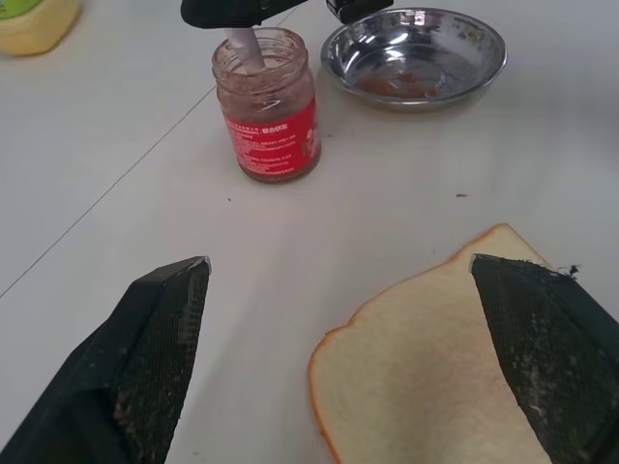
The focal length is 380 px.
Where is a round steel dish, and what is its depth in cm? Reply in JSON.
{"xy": [414, 56], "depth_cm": 33.0}
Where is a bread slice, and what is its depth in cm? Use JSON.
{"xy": [435, 378], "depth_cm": 17.1}
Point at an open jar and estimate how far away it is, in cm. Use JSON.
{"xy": [268, 107], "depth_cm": 20.9}
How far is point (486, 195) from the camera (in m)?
0.239
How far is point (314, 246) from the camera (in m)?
0.228
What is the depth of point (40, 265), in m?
0.238
